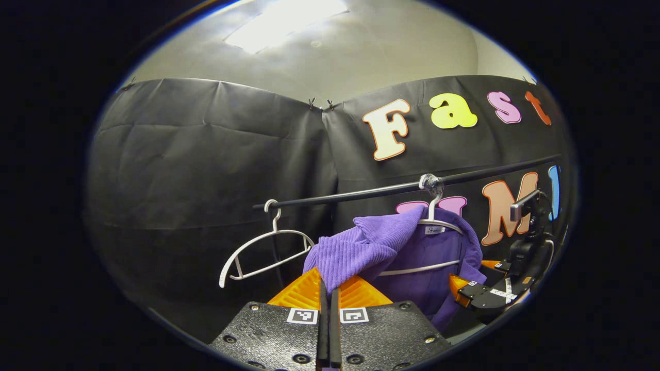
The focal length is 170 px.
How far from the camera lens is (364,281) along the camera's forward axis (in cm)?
10.4

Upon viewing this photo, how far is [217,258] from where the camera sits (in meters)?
0.354

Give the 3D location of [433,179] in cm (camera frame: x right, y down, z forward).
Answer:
(17.6, -1.7, 24.1)

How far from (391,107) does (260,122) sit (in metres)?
0.642

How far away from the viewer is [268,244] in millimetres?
500

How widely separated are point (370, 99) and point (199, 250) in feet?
3.644

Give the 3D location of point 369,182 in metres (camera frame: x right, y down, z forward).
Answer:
(0.188, -0.029, 0.763)

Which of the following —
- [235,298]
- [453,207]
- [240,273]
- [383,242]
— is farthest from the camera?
[453,207]

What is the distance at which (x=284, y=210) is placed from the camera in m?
0.603

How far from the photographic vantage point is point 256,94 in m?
0.610

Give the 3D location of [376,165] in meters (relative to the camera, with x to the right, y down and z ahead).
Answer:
(0.220, -0.118, 0.753)

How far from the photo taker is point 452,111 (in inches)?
20.66

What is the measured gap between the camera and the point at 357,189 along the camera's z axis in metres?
0.797

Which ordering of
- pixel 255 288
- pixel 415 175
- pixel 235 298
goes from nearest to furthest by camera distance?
pixel 235 298, pixel 255 288, pixel 415 175

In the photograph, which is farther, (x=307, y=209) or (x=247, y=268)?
(x=307, y=209)

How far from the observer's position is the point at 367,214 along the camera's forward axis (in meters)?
0.753

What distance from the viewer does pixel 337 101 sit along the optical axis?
3.305 ft

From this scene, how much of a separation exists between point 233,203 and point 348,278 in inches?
18.22

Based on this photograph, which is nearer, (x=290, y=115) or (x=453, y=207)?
(x=453, y=207)

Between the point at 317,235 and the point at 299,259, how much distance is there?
0.162m

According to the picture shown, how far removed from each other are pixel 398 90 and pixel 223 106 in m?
0.868

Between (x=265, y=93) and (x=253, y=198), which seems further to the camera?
(x=265, y=93)

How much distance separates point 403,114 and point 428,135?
179mm
